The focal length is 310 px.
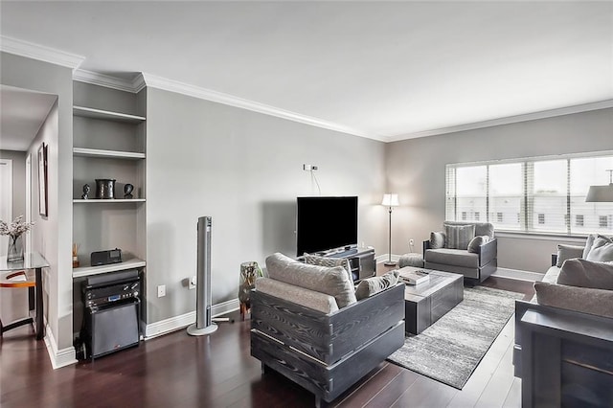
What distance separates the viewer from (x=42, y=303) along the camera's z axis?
3043mm

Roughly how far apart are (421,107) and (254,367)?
3.85 metres

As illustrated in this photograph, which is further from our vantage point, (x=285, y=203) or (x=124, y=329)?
(x=285, y=203)

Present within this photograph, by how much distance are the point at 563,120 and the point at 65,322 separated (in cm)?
663

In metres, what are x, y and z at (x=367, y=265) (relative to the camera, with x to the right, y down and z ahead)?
(0.97, 0.99, 4.88)

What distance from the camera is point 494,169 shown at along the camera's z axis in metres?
5.30

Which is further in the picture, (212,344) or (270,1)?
(212,344)

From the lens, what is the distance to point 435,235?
17.0ft

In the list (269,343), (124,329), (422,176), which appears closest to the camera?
(269,343)

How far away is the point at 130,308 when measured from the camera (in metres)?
2.82

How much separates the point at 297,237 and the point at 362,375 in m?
2.26

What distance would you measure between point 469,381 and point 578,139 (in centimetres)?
419

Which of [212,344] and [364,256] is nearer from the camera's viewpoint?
[212,344]

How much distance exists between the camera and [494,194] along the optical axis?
17.4 ft

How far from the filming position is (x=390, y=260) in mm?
6355

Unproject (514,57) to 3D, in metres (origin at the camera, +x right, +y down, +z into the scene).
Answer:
(1.90, -1.33, 2.79)

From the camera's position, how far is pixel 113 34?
230 cm

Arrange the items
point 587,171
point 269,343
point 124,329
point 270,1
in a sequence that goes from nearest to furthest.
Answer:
point 270,1, point 269,343, point 124,329, point 587,171

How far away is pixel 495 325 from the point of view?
3242 mm

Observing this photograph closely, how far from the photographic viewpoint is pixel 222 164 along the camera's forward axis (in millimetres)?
3727

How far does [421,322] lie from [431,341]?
0.74 ft

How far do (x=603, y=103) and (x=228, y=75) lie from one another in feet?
16.4

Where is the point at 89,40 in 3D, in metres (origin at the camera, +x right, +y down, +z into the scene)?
(-1.70, -1.28, 2.39)
